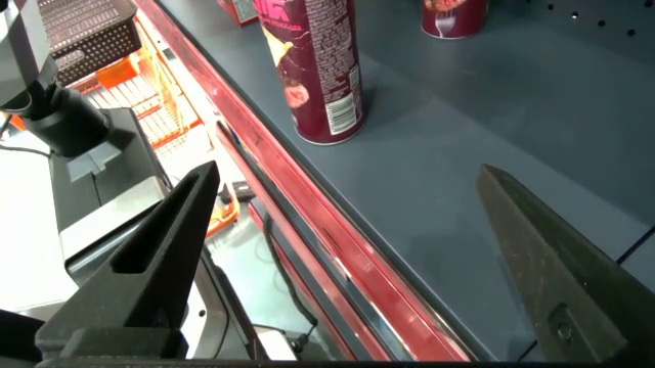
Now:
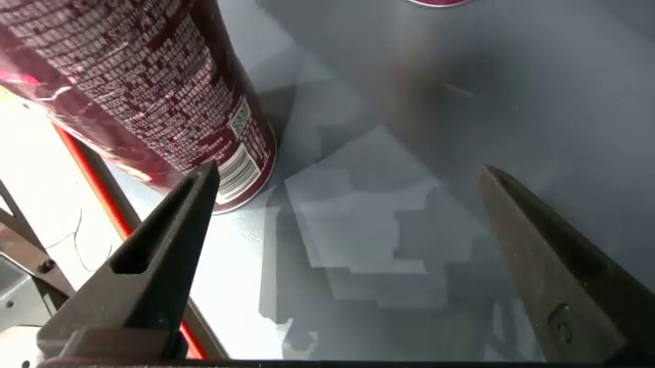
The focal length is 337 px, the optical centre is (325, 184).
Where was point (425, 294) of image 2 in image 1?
[453, 174]
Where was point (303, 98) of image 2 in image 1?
[378, 93]
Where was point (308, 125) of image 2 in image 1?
[381, 104]
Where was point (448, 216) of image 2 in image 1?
[467, 140]
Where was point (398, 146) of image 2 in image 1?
[435, 111]
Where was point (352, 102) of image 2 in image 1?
[407, 93]
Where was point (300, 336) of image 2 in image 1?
[378, 196]
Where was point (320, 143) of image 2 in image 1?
[389, 112]
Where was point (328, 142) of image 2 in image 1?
[393, 111]
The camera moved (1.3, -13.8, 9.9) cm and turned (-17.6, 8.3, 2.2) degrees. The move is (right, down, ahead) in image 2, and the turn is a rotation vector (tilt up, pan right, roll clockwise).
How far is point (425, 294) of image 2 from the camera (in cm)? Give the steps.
In image 1: (453, 174)
Lens distortion: small
With the camera's turn undone = (453, 174) rotated by (17.6, -8.3, -2.2) degrees = (403, 65)
Parallax in y = 65 - 294 = -229 px
Pixels from centre = 65 - 184 = -119 px
Depth = (focal length * move down - pixels from centre * move ahead) / parallax = (337 * (-13.8) - (-119) * 9.9) / (-229) = (-4650.6 - (-1178.1)) / (-229) = -3472.5 / (-229) = 15.2 cm
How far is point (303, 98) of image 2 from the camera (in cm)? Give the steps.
In image 1: (378, 93)
Lens distortion: small
With the camera's turn undone = (378, 93) rotated by (17.6, -8.3, -2.2) degrees = (326, -32)
Parallax in y = -32 - 98 = -130 px
Pixels from centre = -32 - 184 = -216 px
Depth = (focal length * move down - pixels from centre * move ahead) / parallax = (337 * (-13.8) - (-216) * 9.9) / (-130) = (-4650.6 - (-2138.4)) / (-130) = -2512.2 / (-130) = 19.3 cm
